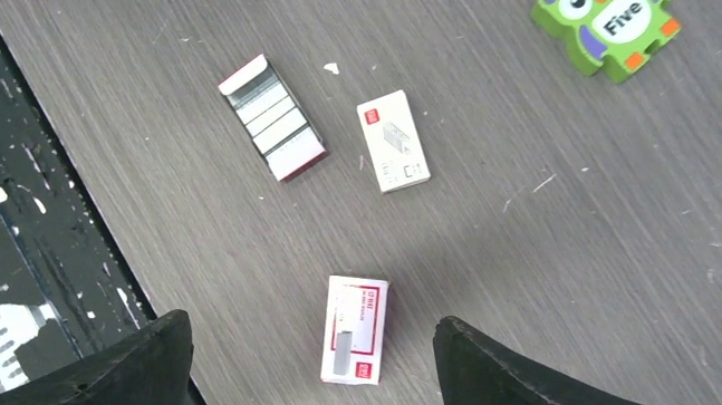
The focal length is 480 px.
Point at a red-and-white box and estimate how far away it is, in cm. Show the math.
Position in the image: (357, 296)
Opposite edges: (348, 384), (359, 278)
Size in pixels = sqrt((359 - 348)^2 + (384 - 278)^2) = 107 px
Real size ≈ 6.7 cm
Distance from the camera = focal length * real size / size in pixels = 480 * 6.7 / 107 = 30.1 cm
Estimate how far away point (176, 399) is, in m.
0.138
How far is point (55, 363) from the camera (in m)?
0.348
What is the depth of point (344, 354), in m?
0.302
